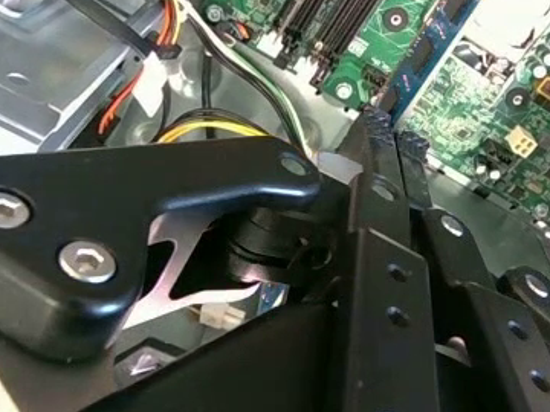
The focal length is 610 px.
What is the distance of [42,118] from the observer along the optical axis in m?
0.173

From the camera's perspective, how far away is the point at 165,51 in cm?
26.8

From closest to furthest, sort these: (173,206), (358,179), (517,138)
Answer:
(173,206), (358,179), (517,138)

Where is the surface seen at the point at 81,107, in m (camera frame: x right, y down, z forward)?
(-0.060, -0.031, 0.197)

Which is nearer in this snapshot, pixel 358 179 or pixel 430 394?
pixel 430 394

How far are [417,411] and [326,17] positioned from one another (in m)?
0.238

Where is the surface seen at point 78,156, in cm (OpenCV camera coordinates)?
(-2.9, -0.7, 9.3)

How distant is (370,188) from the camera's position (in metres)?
0.122

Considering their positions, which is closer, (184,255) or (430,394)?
(430,394)

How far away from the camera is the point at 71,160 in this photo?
9.1 cm

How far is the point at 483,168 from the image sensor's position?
31.5 cm

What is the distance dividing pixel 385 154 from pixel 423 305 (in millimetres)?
65

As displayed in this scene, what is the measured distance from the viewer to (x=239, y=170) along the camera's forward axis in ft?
0.353

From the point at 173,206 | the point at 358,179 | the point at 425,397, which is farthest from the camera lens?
the point at 358,179

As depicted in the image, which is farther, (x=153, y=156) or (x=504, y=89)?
(x=504, y=89)

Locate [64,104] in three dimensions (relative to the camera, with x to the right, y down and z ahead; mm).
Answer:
(-60, -29, 181)

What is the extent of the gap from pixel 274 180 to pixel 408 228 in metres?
0.027

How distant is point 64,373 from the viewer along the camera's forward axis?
74 millimetres

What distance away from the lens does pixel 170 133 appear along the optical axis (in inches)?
11.22

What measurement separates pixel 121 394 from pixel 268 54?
24.8cm

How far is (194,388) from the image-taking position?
68mm
